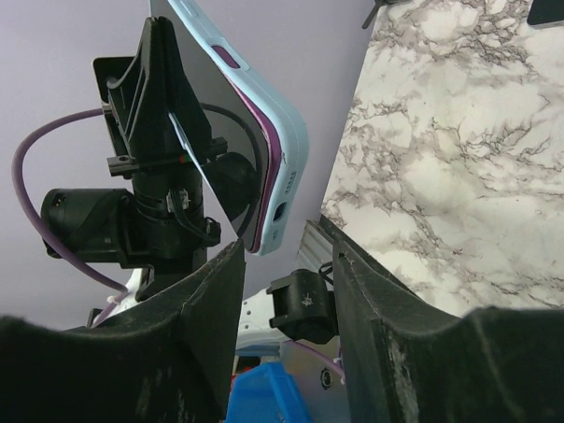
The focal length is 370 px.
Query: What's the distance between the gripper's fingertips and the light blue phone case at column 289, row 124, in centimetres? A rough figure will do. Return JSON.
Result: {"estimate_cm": 5}
